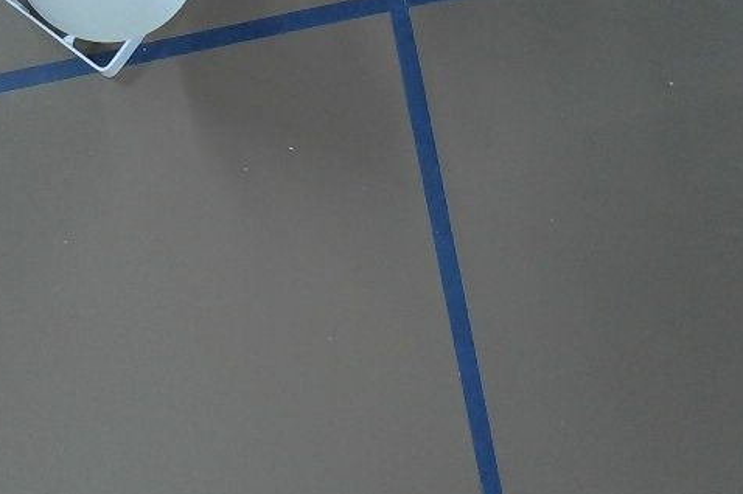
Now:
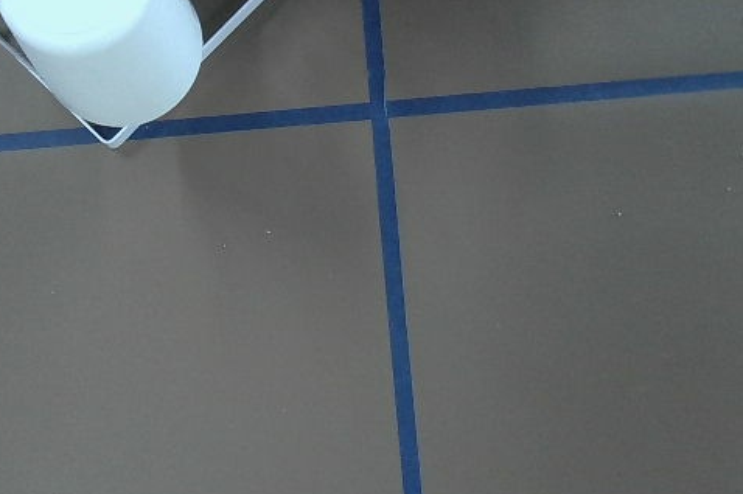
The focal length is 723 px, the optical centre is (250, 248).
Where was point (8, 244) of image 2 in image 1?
[10, 195]
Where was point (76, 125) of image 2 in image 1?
[67, 55]
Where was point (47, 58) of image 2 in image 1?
out of view
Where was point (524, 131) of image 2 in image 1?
[558, 4]
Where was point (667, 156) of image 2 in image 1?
[717, 14]
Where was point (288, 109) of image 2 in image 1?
[297, 11]
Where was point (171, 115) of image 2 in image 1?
[171, 30]
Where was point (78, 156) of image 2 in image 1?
[73, 90]
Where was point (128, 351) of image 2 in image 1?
[154, 295]
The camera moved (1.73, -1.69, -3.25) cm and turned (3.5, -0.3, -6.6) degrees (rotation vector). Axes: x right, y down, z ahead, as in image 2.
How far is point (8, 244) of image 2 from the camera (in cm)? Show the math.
Match in image 1: (10, 195)
Lens distortion: small
Corrected for the turn = (10, 195) rotated by (-3.5, 0.3, 6.6) degrees = (20, 212)
Parallax in y = 212 − 244 = -32 px
Pixels from centre = 212 − 248 = -36 px
Depth = (focal length × move down − pixels from centre × move ahead) / parallax = (723 × (-1.69) − (-36) × (-3.25)) / (-32) = (-1221.87 − 117) / (-32) = -1338.87 / (-32) = 41.8 cm
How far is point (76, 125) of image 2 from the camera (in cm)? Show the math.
Match in image 1: (67, 55)
Lens distortion: small
Corrected for the turn = (67, 55) rotated by (-3.5, 0.3, 6.6) degrees = (94, 83)
Parallax in y = 83 − 125 = -42 px
Pixels from centre = 83 − 248 = -165 px
Depth = (focal length × move down − pixels from centre × move ahead) / parallax = (723 × (-1.69) − (-165) × (-3.25)) / (-42) = (-1221.87 − 536.25) / (-42) = -1758.12 / (-42) = 41.9 cm
